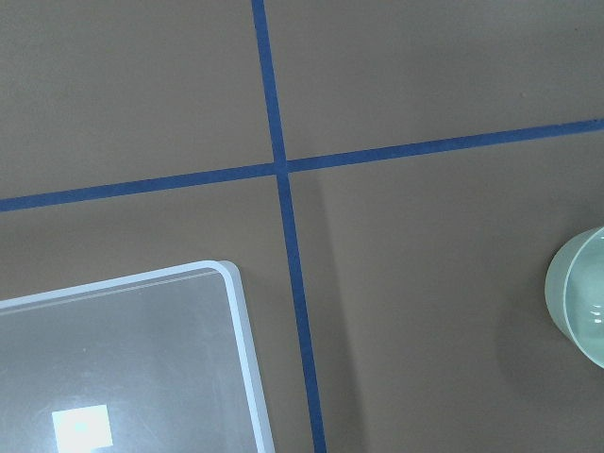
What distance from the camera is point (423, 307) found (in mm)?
356

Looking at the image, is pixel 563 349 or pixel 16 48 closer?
pixel 16 48

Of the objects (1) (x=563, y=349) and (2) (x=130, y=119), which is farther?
(1) (x=563, y=349)

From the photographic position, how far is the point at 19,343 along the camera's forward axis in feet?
1.12

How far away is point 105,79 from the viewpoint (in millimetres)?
336

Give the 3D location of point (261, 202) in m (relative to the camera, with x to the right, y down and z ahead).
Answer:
(-0.032, -0.021, 0.346)

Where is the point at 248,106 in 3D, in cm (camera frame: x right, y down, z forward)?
(-4.2, -9.6, 34.2)

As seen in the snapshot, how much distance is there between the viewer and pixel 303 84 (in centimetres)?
34.3

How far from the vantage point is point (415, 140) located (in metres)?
0.35

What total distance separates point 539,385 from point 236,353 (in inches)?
9.90

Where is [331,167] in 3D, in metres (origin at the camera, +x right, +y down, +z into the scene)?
(0.023, -0.049, 0.347)

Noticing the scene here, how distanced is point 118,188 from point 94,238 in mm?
43

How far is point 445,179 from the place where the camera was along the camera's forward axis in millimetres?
352

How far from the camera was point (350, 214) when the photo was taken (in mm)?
350

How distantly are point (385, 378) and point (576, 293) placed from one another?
0.562 feet

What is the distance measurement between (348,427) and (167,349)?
159 millimetres

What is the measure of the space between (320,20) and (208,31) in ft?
0.29

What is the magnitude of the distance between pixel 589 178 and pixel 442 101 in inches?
5.41

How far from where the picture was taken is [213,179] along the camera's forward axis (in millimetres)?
343

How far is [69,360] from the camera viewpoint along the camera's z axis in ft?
1.13
